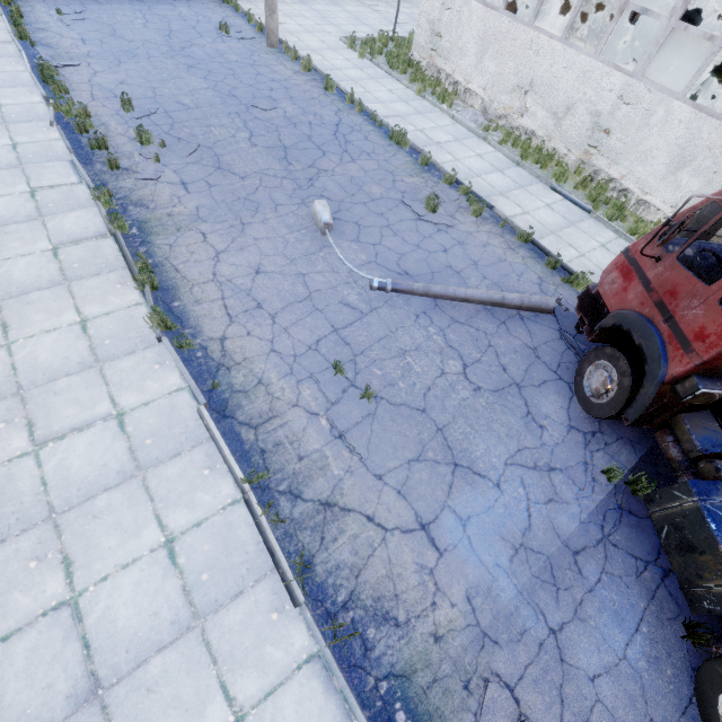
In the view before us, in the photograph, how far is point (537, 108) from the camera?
496 inches

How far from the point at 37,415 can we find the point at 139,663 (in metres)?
3.49

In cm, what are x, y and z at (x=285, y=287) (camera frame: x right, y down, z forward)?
(-150, -148, 723)

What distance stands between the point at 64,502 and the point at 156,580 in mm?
1565

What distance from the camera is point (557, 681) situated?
4.32 metres

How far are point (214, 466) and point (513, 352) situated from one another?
580cm

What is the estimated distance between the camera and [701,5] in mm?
13578

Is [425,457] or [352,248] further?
[352,248]

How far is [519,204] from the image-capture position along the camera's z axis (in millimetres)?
10625

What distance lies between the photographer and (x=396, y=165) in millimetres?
10750

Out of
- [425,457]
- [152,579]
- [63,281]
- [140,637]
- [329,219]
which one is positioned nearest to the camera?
[140,637]

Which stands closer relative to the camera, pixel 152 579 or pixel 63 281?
pixel 152 579

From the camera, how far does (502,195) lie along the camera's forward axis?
10742 mm

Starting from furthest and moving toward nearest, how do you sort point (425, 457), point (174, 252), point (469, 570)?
point (174, 252) → point (425, 457) → point (469, 570)

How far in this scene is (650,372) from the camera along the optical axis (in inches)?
204

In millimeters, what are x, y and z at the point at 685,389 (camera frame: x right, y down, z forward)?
(4408, 391, 4906)

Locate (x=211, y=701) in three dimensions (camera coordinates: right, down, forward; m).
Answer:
(-1.55, 3.54, 3.75)

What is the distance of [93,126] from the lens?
9203mm

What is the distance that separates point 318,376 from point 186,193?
5.78 meters

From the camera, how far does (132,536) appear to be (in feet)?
14.6

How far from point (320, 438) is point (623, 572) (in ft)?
15.6

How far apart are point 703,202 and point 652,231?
70 centimetres

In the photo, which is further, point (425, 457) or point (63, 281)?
point (63, 281)
